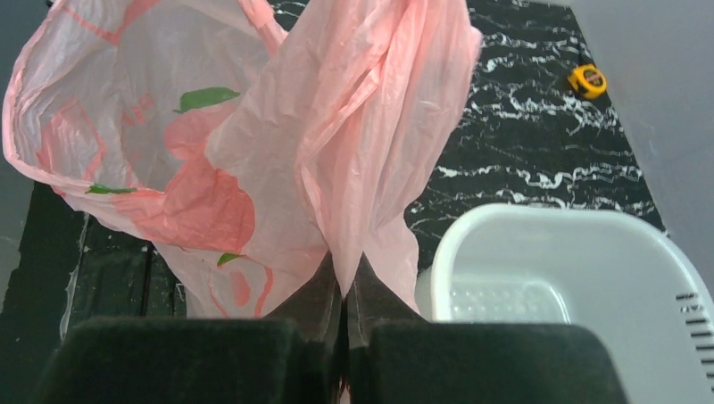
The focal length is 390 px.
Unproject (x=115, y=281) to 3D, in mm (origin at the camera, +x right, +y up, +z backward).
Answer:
(-247, -81, -388)

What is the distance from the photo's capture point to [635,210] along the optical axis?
603 mm

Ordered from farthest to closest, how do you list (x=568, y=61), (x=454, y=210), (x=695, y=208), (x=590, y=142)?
(x=568, y=61) → (x=590, y=142) → (x=695, y=208) → (x=454, y=210)

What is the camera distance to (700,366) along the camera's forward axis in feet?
1.196

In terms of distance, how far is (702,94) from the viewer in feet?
1.840

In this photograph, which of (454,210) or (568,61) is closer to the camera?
(454,210)

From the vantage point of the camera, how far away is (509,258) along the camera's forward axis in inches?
18.20

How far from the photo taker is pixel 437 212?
1.684 feet

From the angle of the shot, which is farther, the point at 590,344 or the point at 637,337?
the point at 637,337

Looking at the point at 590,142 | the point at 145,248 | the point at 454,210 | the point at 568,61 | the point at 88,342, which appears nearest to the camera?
the point at 88,342

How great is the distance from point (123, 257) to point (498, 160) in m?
0.503

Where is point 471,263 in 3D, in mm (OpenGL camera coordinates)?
(136, -73, -461)

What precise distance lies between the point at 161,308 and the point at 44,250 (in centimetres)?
13.0

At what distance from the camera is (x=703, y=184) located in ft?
1.829

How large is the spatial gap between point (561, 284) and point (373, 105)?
495mm

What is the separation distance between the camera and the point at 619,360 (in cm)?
43.5

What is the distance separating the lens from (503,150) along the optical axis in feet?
1.923

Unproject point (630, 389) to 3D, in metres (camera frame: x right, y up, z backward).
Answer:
(0.298, -0.204, -0.421)

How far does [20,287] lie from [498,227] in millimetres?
466

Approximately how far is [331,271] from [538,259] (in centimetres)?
42.5

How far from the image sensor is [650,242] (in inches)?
15.45

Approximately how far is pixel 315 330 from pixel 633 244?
0.442m

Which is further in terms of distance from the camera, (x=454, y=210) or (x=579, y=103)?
(x=579, y=103)
